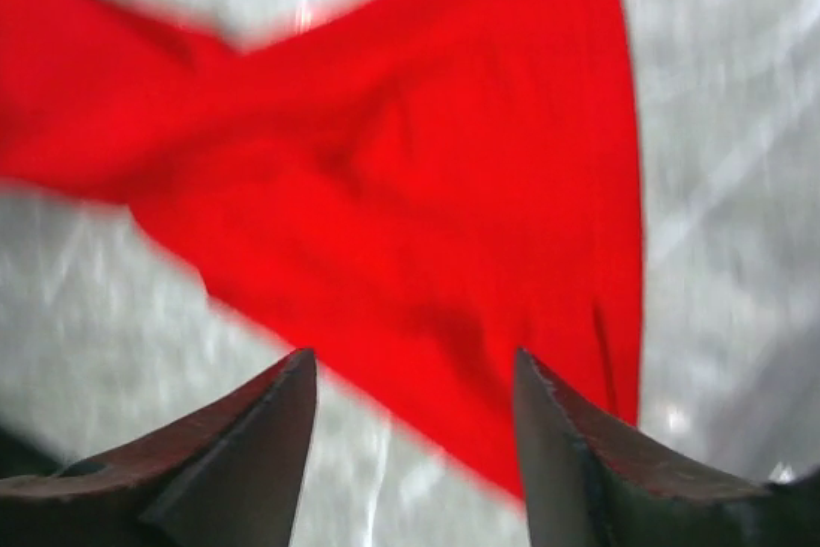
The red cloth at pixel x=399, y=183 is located 18.9 cm from the end effector's fingertips.
